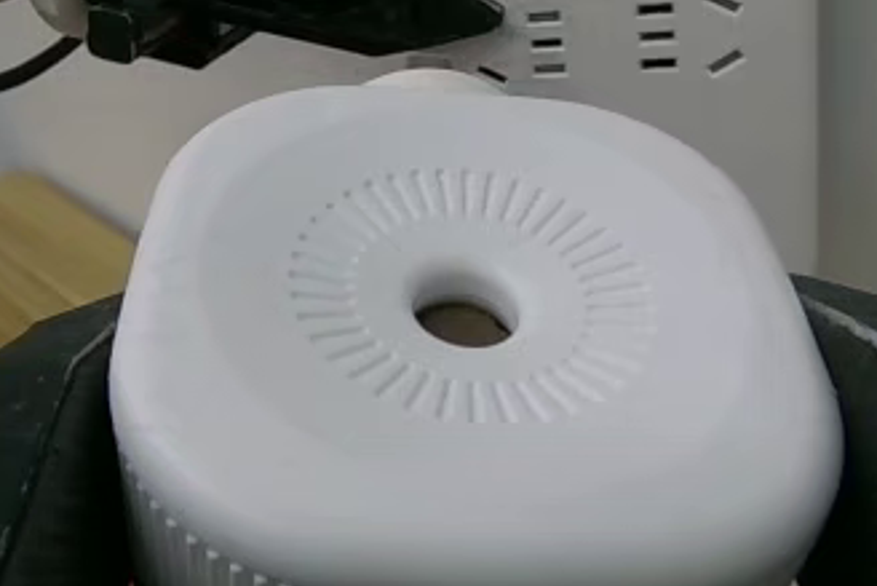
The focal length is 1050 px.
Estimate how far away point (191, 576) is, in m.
0.070
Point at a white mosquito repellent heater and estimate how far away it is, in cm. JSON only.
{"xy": [479, 424], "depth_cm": 7.2}
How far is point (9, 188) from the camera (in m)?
0.741
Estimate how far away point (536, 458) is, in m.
0.070
